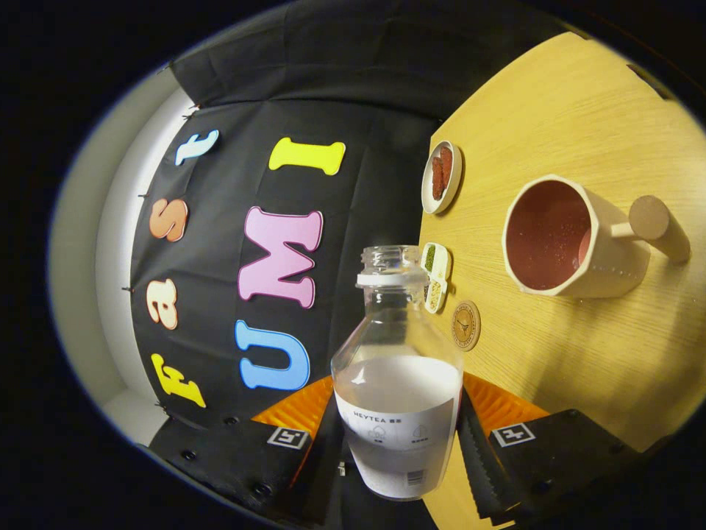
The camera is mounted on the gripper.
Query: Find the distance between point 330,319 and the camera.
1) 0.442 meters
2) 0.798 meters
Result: 2)
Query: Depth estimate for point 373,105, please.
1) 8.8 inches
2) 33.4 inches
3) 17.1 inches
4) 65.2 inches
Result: 2)
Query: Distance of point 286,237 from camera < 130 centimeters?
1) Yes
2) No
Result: 1)
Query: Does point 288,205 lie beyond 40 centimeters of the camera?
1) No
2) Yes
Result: 2)
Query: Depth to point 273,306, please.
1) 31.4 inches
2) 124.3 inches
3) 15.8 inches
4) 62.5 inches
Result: 1)
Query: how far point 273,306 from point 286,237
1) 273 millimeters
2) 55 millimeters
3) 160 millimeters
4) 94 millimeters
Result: 1)
